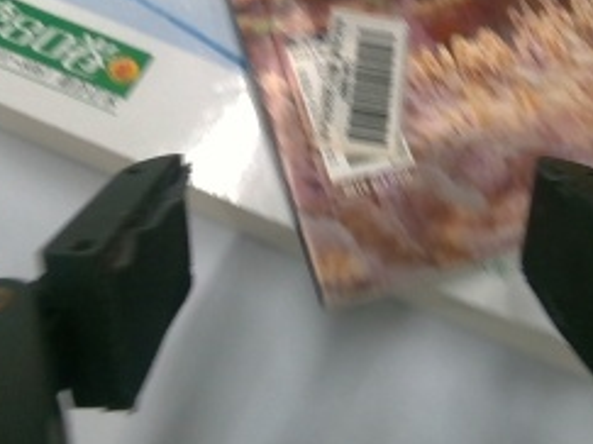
Question: What's the distance to the white book at pixel (69, 67) from the camera position?
a. 16.7 inches
b. 5.0 inches
c. 9.2 inches
d. 2.8 inches
Answer: b

Question: does the point at (479, 364) exceed 3 inches in distance from the camera
a. Yes
b. No
Answer: a

Question: depth of the point at (533, 308)
a. 1.1 inches
b. 2.8 inches
c. 4.5 inches
d. 1.8 inches
Answer: c

Question: The point at (569, 423) is less than 2 inches from camera, true?
a. No
b. Yes
Answer: a

Question: More than 2 inches between the camera and the point at (242, 330)?
a. Yes
b. No
Answer: a

Question: In this picture, how far from the camera is the point at (589, 37)?
a. 8.7 inches
b. 5.3 inches
c. 14.4 inches
d. 23.7 inches
Answer: b

